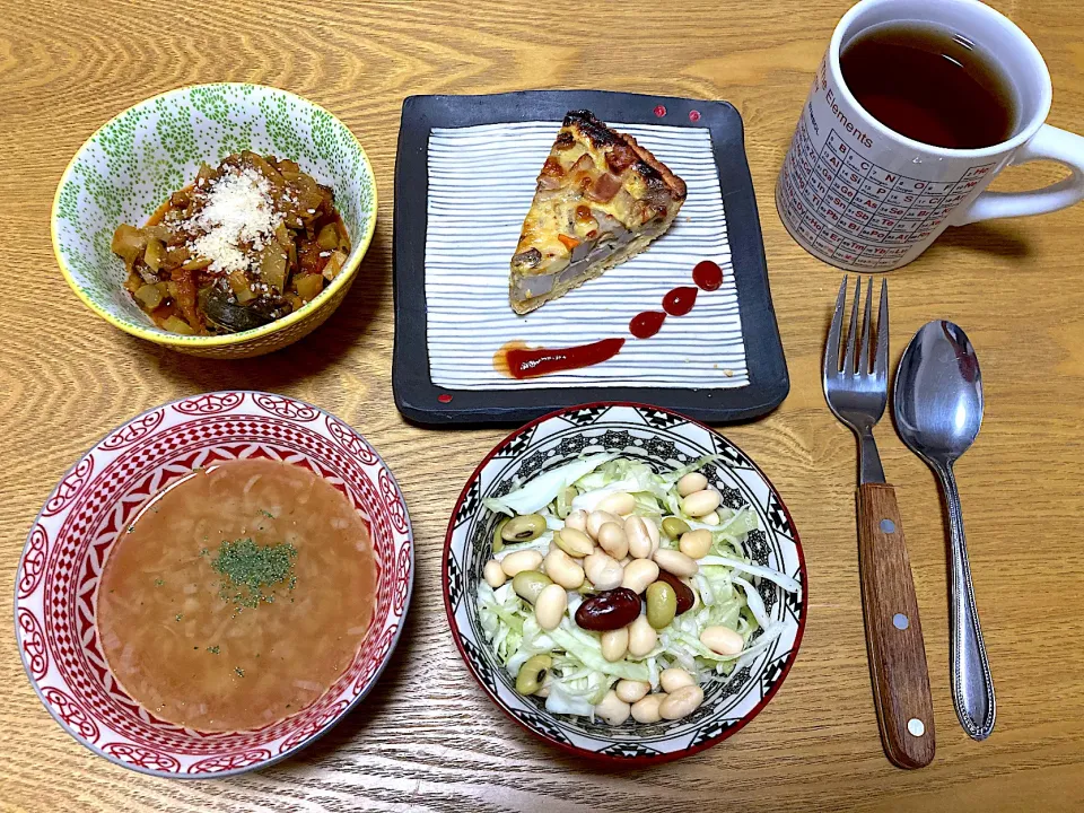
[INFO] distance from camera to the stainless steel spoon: 441 mm.
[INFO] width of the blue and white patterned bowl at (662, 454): 138 mm.
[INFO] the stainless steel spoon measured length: 190 mm.
